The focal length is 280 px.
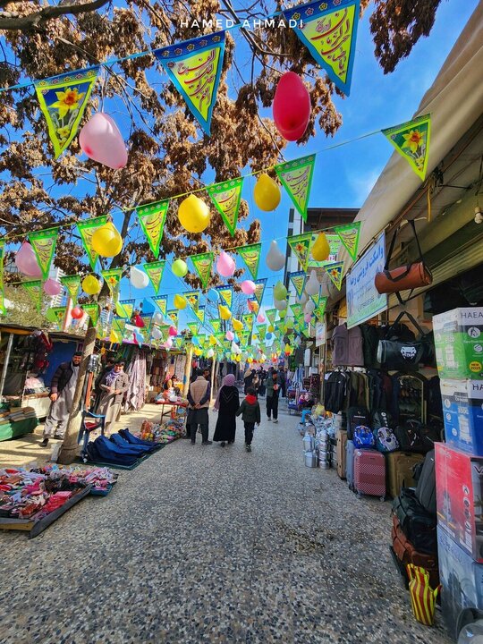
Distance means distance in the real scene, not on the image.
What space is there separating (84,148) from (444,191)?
4074mm

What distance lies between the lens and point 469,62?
2.12 meters

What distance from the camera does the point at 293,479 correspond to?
5.00 m

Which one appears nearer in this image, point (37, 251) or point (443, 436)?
point (443, 436)

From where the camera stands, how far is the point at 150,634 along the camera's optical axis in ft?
6.20

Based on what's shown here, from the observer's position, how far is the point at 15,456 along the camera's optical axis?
5.47 metres

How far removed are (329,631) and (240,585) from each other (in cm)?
74

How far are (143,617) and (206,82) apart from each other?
13.7ft

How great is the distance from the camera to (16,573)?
7.96ft

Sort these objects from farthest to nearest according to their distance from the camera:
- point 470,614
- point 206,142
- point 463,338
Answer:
point 206,142 > point 463,338 > point 470,614

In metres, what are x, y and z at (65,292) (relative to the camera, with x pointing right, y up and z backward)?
(-5.57, 0.92, -9.01)

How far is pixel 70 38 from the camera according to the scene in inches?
137

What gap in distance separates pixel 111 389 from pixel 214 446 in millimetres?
2955

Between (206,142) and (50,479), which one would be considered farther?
(206,142)

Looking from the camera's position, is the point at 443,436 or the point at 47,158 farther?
the point at 47,158

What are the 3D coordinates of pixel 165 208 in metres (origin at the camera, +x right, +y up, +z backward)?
(-1.17, 1.73, -4.34)

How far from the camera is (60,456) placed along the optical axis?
5195 millimetres

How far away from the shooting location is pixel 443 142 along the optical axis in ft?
8.52

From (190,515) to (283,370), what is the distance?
2010cm

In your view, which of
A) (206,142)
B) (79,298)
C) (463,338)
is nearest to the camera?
(463,338)

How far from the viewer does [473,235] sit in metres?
3.39

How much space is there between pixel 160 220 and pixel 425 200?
12.1ft

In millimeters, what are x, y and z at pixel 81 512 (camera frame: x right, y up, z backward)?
(-1973, -2360, -3512)
